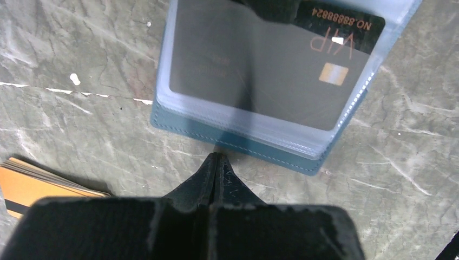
From the pocket, the jaws are off to the left as seen in the photo.
The holder seen at (238, 142) is, relative to the gripper in this image, on the right.
